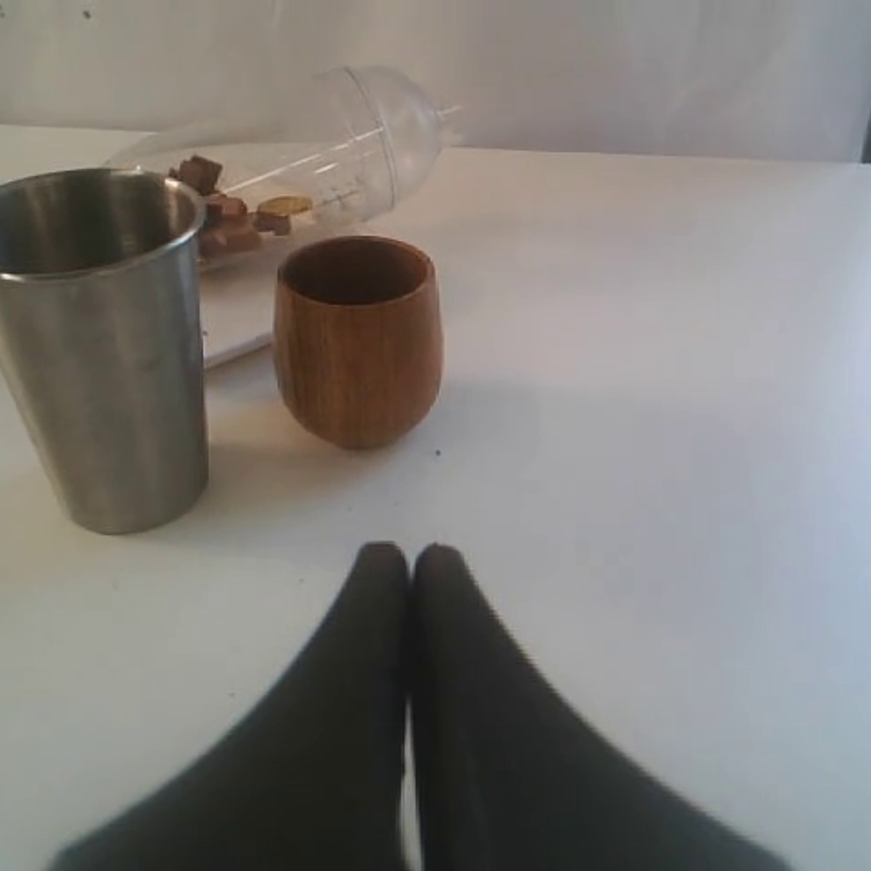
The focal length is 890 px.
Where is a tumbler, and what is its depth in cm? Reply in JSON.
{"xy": [95, 352], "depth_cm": 29.3}
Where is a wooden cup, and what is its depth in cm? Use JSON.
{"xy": [360, 345], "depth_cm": 34.9}
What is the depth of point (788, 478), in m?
0.378
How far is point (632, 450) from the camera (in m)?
0.394
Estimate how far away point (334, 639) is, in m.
0.091
